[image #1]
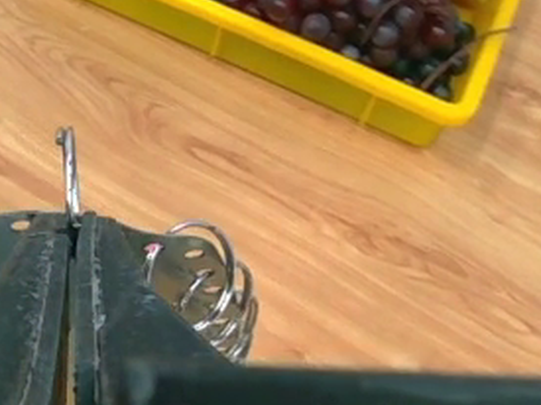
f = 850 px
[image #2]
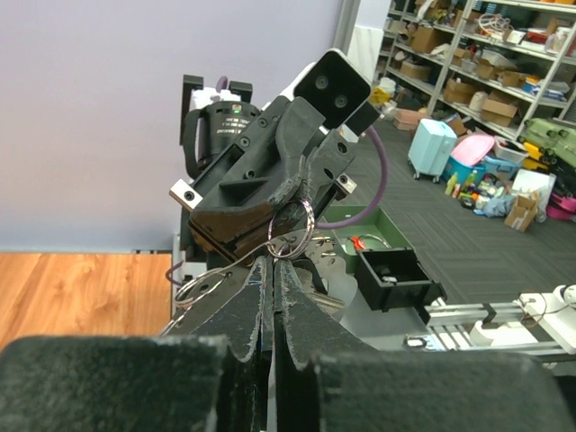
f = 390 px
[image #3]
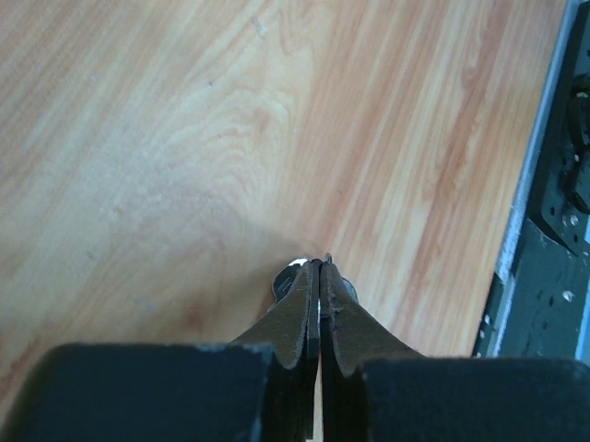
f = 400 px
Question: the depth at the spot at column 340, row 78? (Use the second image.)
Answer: 10.2 inches

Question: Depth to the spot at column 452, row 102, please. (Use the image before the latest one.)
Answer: 186.6 inches

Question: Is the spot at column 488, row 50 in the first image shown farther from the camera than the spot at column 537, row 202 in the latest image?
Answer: Yes

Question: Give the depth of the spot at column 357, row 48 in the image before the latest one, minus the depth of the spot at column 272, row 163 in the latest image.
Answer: 143.4 inches

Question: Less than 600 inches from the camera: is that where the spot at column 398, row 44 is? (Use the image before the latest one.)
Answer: Yes

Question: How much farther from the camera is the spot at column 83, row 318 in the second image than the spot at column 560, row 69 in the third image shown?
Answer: 14.8 inches

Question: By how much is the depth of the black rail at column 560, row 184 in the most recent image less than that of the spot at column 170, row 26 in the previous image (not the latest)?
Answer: 16.4 inches

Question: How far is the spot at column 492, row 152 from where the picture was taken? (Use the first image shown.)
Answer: 26.9 inches

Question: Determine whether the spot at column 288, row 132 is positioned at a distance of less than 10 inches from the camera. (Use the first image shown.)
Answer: No

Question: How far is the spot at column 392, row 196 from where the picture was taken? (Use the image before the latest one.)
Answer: 131.0 inches

